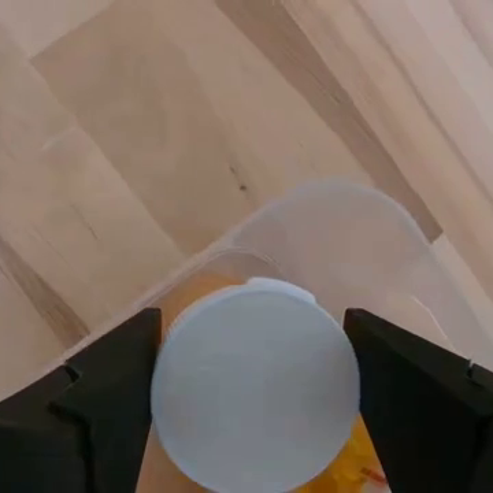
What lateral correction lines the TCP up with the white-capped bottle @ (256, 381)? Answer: Maybe 0.1 inches left.
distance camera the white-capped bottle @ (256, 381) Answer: Roughly 3.5 inches.
